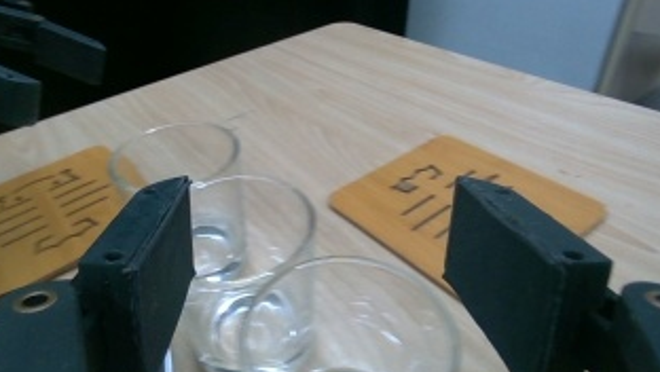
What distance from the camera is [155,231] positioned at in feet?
0.269

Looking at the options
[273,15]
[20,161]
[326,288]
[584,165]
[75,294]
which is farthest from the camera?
[273,15]

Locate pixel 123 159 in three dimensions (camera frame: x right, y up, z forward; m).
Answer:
(-0.121, 0.015, 0.257)

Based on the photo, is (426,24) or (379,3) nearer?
(379,3)

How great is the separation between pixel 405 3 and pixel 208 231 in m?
1.544

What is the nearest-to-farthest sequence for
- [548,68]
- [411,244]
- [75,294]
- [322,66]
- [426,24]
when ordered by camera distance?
1. [75,294]
2. [411,244]
3. [322,66]
4. [548,68]
5. [426,24]

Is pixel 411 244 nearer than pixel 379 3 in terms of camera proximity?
Yes

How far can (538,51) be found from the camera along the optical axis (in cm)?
157.8

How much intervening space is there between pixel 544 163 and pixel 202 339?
0.296 metres

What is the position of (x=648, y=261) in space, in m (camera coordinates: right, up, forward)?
(0.190, -0.045, 0.297)

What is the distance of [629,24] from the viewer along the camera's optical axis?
1361mm

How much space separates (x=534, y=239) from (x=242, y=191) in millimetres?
187

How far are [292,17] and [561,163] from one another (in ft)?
4.322

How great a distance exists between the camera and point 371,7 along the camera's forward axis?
160.6 centimetres

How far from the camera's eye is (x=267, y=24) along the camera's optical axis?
1466 millimetres

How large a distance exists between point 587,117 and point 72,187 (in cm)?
45.7

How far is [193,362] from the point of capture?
0.241 metres

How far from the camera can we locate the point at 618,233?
1.037ft

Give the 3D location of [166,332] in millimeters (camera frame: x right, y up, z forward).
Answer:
(-32, -29, 87)

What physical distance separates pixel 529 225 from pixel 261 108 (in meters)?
0.425

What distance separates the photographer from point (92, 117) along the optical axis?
0.475 metres

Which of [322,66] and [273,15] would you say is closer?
[322,66]

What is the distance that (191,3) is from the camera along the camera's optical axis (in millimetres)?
1225
